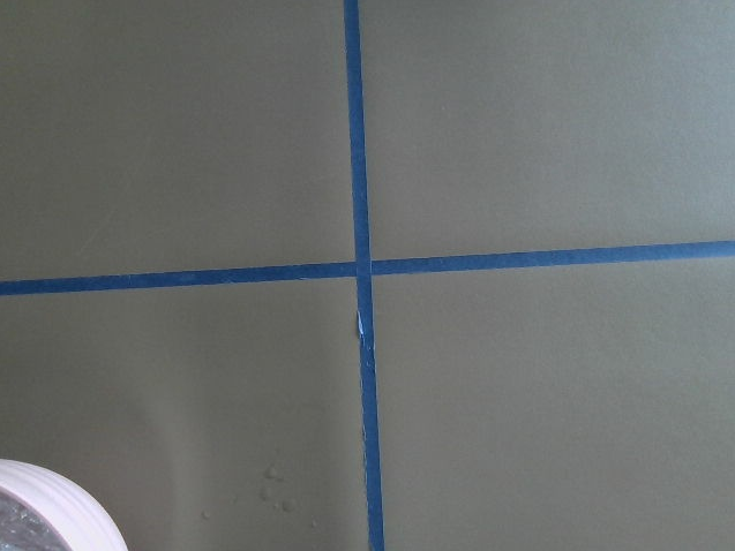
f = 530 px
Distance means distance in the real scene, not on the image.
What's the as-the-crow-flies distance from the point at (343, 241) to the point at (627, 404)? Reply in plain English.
The straight-line distance between the point at (343, 241) and the point at (627, 404) is 21.6 cm.
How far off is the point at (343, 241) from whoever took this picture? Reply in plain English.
The camera depth at the point at (343, 241) is 36.3 cm.
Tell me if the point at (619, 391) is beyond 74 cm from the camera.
no
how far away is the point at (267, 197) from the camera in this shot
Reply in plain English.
The depth of the point at (267, 197) is 36.6 cm.
